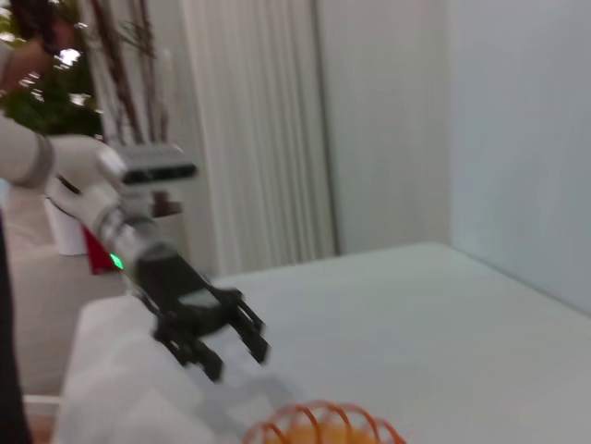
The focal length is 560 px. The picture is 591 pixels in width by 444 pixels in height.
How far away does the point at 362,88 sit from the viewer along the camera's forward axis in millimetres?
1301

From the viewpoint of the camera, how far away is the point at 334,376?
0.57 m

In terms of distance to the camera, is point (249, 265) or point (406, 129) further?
point (249, 265)

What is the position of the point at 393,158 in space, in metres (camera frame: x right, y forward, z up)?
(0.196, 1.185, 0.137)

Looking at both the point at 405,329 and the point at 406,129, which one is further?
the point at 406,129

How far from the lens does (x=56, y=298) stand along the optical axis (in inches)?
113.32

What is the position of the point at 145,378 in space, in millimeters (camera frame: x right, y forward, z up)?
(-169, 609, -168)

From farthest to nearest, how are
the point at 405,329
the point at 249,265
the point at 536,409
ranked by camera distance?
the point at 249,265 > the point at 405,329 > the point at 536,409

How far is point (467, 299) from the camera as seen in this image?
0.72 m

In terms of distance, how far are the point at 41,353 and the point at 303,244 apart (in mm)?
1242

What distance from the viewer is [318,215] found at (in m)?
1.75

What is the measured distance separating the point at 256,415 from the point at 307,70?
4.031 ft

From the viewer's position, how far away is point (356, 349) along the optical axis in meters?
0.62

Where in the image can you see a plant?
(55, 65)

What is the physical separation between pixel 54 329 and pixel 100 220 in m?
2.15

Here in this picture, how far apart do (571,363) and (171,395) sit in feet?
1.31

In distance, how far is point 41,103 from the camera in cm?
323.8

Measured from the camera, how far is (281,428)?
45.8 centimetres
